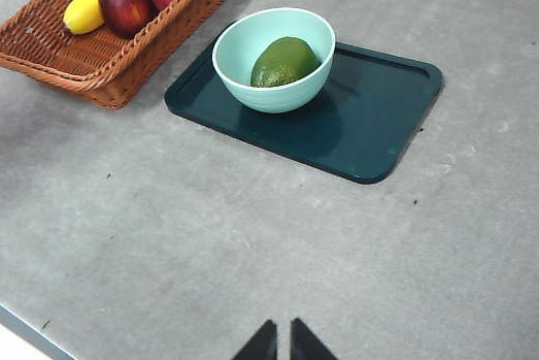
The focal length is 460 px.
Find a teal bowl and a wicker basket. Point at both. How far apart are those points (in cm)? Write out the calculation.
Teal bowl: at (246, 38), depth ≈ 48.6 cm
Wicker basket: at (113, 77), depth ≈ 47.0 cm
Offset in the image plane ≈ 14.0 cm
Depth offset = 48.6 - 47.0 = 1.6 cm
Straight-line distance = √(offset in the image plane² + depth offset²) = √(14.0² + 1.6²) = 14.1 cm
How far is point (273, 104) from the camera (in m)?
0.444
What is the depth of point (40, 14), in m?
0.564
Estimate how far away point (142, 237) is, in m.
0.427
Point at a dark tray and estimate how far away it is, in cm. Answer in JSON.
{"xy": [351, 132], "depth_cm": 45.5}
